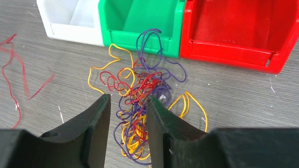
If we only count the gripper's forward direction, how far is the green bin at pixel (123, 39) from the fingertips (millimetres)? Answer: Roughly 148 mm ahead of the tips.
Is the gripper lined up with the green bin at pixel (123, 39) to within 30 mm? Answer: no
